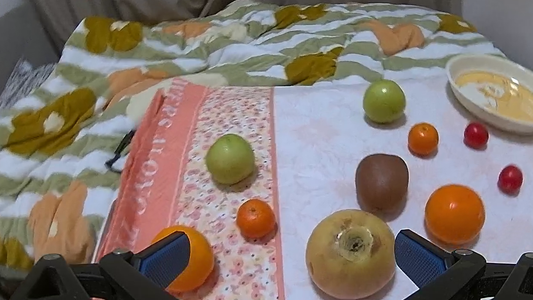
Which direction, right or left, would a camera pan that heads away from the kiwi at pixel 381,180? left
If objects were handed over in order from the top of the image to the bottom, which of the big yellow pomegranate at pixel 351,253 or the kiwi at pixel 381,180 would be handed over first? the kiwi
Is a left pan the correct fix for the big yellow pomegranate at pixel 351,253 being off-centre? no
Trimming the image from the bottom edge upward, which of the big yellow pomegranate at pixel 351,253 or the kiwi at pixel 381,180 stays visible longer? the kiwi
